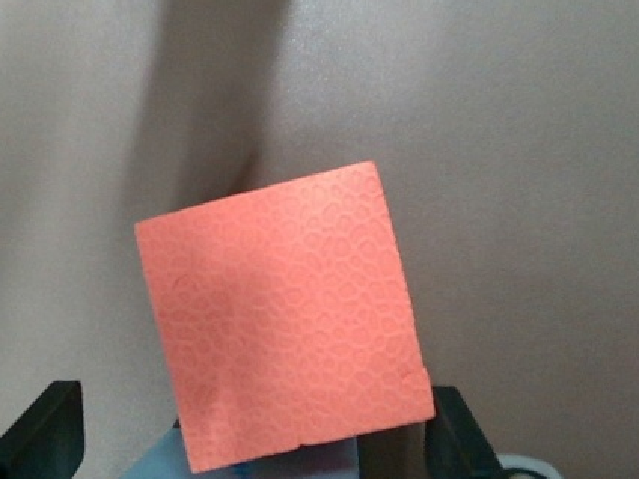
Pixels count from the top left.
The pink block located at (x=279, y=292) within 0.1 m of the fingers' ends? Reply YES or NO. YES
